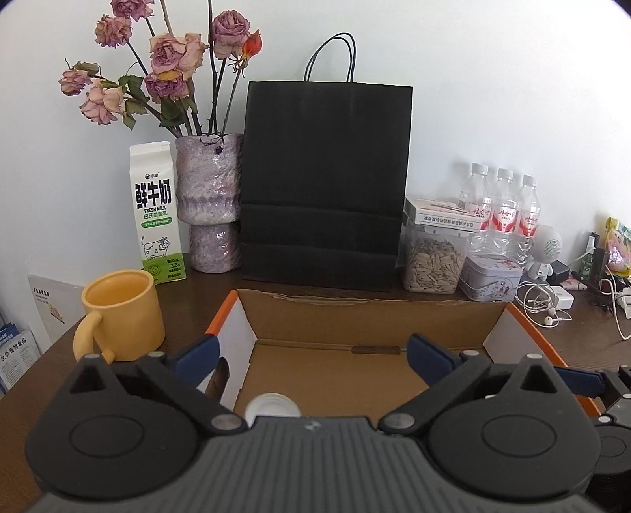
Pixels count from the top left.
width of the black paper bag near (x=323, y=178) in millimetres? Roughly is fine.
248
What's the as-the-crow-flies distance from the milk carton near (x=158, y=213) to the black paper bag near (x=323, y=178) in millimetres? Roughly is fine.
262
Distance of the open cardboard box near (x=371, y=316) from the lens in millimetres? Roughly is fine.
309
